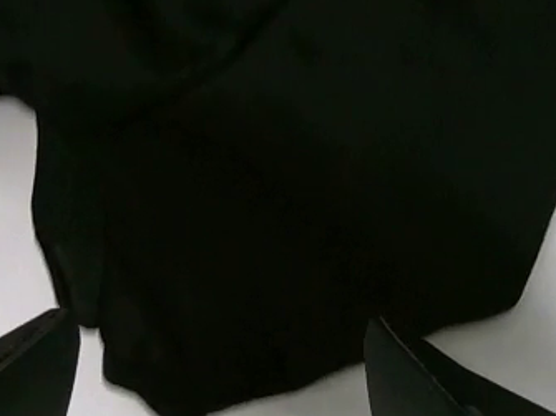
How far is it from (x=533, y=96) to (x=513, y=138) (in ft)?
0.043

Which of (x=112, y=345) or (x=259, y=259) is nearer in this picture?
(x=259, y=259)

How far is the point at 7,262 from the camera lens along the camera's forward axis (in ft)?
0.996

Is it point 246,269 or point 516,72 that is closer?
point 516,72

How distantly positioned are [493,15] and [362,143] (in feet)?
0.172

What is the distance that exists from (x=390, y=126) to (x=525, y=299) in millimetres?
70

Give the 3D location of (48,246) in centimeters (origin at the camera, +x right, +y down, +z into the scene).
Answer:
(-10.1, 1.7, 28.2)

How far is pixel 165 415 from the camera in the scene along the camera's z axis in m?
0.269

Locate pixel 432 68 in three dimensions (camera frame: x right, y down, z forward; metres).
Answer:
(0.046, -0.042, 0.202)

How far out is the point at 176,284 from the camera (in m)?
0.252

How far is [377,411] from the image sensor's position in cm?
14.0

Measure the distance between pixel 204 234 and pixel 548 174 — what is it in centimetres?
11.8

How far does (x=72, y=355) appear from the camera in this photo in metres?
0.147

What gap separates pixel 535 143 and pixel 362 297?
0.074 m

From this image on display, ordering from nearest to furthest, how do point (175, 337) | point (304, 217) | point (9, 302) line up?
point (304, 217), point (175, 337), point (9, 302)

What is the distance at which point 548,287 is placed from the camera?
208 millimetres

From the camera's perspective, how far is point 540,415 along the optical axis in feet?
0.296

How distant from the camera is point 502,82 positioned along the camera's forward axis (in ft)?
0.654

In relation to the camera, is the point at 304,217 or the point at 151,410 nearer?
the point at 304,217

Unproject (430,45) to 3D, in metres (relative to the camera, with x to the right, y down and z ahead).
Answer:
(0.045, -0.048, 0.201)

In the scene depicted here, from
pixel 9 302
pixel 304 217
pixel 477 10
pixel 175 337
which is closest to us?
pixel 477 10

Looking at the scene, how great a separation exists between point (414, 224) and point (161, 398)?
0.131 metres

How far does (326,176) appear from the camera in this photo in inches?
8.61
